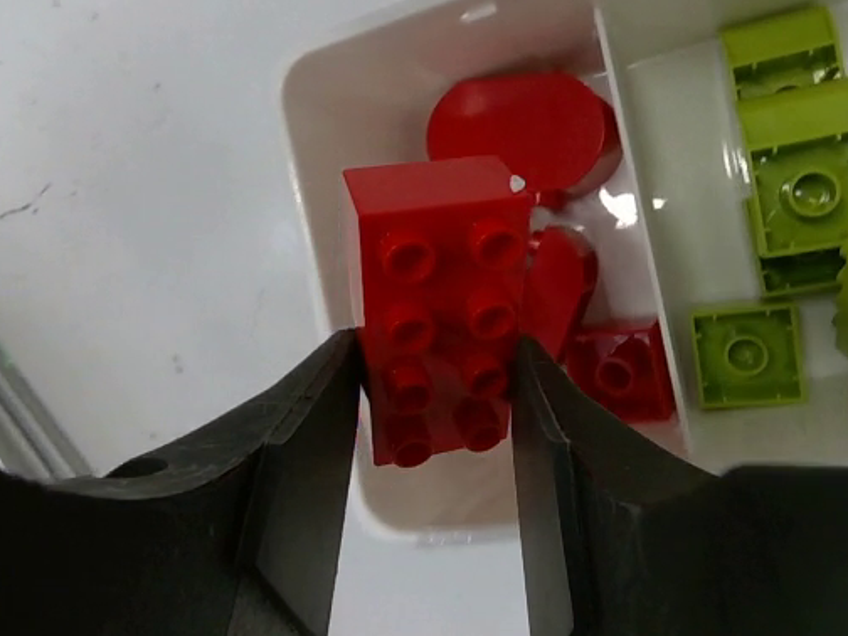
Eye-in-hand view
The separation between the fingertips and the red two-by-four brick at (438, 286) measures 0.033 m.
